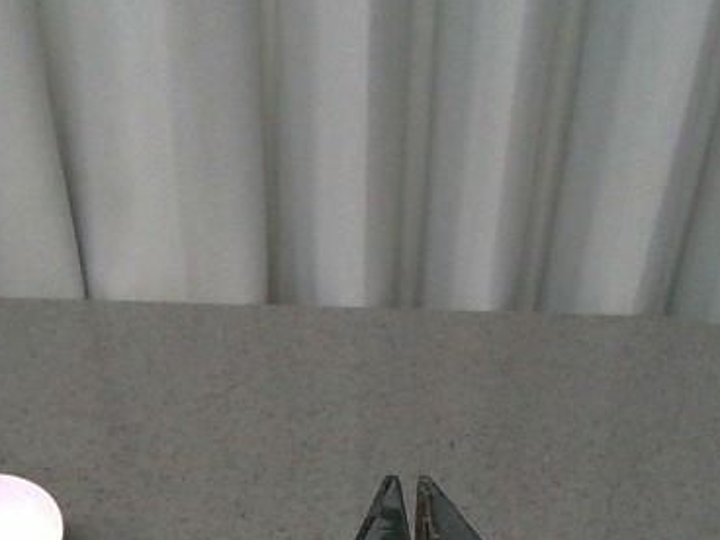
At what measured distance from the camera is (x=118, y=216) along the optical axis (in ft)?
2.293

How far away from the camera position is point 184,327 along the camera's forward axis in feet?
2.246

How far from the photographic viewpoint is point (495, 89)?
66.0cm

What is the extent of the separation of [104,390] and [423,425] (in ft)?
0.821

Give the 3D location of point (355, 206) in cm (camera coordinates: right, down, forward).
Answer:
(-0.5, -5.5, 69.5)

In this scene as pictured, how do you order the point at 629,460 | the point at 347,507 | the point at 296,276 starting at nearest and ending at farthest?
the point at 347,507, the point at 629,460, the point at 296,276

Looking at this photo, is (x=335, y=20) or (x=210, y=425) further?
(x=335, y=20)

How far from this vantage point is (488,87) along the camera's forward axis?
66.4 cm

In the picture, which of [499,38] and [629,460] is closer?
[629,460]

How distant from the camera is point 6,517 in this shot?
43.9 cm

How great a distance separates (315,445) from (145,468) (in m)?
0.119

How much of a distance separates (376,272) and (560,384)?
200 mm

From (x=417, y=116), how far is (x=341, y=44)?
0.099 m

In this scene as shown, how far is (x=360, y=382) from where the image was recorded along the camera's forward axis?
0.620m

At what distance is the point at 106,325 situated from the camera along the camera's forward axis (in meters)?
0.684

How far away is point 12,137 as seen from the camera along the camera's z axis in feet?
2.119

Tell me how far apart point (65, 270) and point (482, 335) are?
1.270 feet

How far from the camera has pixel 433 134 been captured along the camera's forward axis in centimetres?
70.4

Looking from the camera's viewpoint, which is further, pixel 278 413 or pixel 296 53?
pixel 296 53

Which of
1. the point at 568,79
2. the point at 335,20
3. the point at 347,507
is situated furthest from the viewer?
the point at 568,79

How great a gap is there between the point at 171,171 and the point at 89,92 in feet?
0.301

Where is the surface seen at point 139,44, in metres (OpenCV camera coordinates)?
(-0.175, -0.179, 0.622)

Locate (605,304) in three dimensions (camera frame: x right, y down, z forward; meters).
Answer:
(0.234, 0.033, 0.755)
